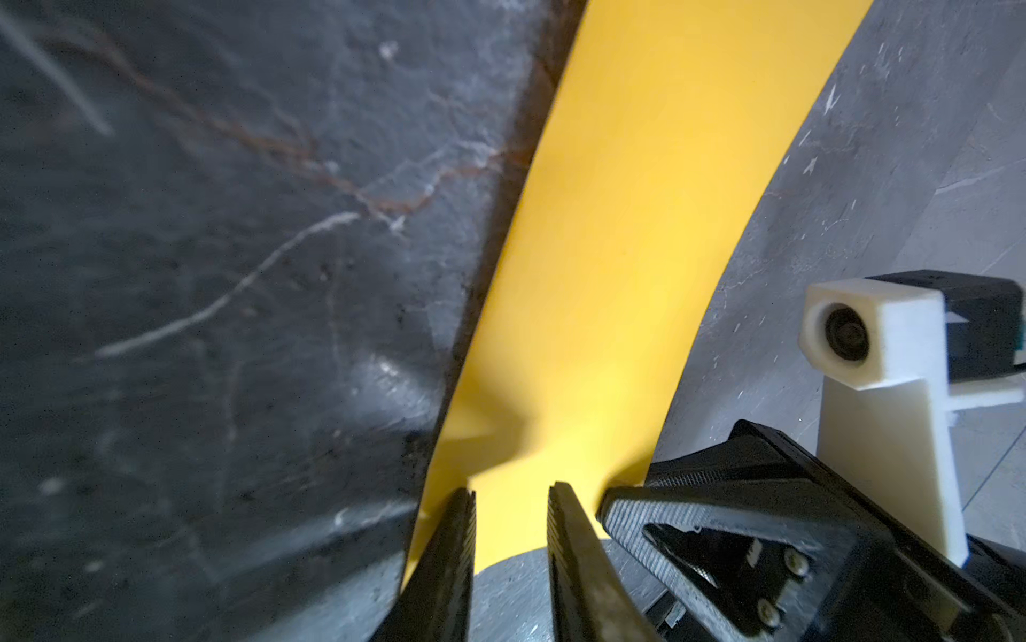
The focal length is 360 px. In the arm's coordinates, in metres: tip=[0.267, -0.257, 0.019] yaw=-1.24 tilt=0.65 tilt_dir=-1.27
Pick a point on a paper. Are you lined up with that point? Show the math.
Paper: pixel (639, 222)
Spot straight below the gripper: (493, 492)
Offset right in the image: about 0.043 m
Offset up in the image: about 0.064 m
Image right, in the arm's axes = (cos(yaw), sin(yaw)) = (cos(-1.24), sin(-1.24)) = (0.325, -0.946)
Image up, in the arm's axes = (-sin(yaw), cos(yaw)) = (0.946, 0.325)
Move = offset right * image right + offset up * image up = 0.043 * (0.325, -0.946) + 0.064 * (0.946, 0.325) = (0.075, -0.020) m
Target = tip + move = (0.267, -0.257) + (0.075, -0.020) = (0.342, -0.277) m
Length of the move = sqrt(0.075^2 + (-0.020)^2) = 0.078 m
Lined up (within 0.02 m)? 0.078 >= 0.02, so no
